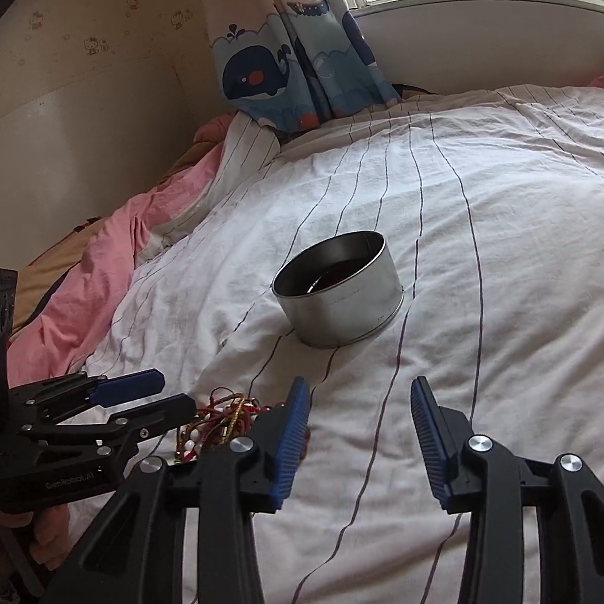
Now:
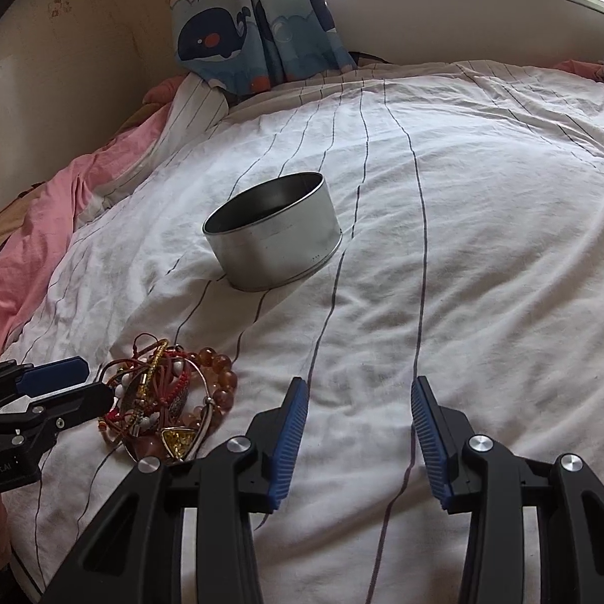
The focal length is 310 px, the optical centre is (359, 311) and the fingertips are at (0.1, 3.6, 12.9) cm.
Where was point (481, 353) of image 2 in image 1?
[528, 413]
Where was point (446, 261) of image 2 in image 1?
[500, 323]
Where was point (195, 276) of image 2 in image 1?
[265, 331]
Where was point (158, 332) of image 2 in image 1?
[233, 385]
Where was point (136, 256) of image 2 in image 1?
[204, 305]
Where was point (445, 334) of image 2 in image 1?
[498, 393]
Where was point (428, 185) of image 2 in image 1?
[483, 238]
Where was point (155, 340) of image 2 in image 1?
[231, 393]
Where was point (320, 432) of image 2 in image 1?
[385, 481]
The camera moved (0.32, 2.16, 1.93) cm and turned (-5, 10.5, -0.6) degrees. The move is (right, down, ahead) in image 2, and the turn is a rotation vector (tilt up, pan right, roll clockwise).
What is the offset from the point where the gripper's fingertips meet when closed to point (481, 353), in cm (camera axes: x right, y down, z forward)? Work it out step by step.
Same point in image 1: (528, 413)
Lens distortion: too large to triangulate
Depth ≈ 14.3 cm
Right of the camera ≈ 6.0 cm
Down from the camera ≈ 2.1 cm
Offset = (right, down, depth) − fingertips = (6.0, 2.1, 14.3) − (0.1, 3.6, 12.9) = (5.9, -1.5, 1.4) cm
Would the fingertips close on that exact spot? no
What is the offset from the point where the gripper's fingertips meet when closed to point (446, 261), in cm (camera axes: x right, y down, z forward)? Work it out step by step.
Same point in image 1: (500, 323)
Lens distortion: too large to triangulate
Depth ≈ 18.2 cm
Right of the camera ≈ 5.3 cm
Down from the camera ≈ -3.0 cm
Offset = (right, down, depth) − fingertips = (5.3, -3.0, 18.2) − (0.1, 3.6, 12.9) = (5.2, -6.6, 5.3) cm
Would the fingertips close on that exact spot? no
